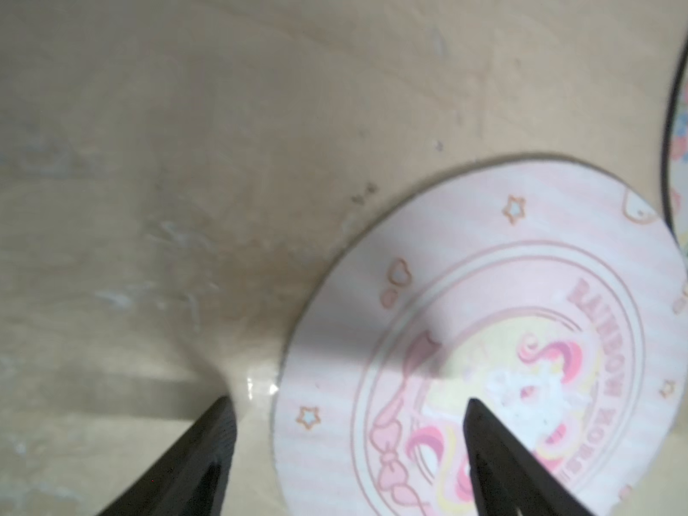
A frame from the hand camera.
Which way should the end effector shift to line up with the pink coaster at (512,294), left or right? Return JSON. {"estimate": "right"}
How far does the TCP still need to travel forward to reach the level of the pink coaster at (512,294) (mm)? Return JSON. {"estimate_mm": 18}
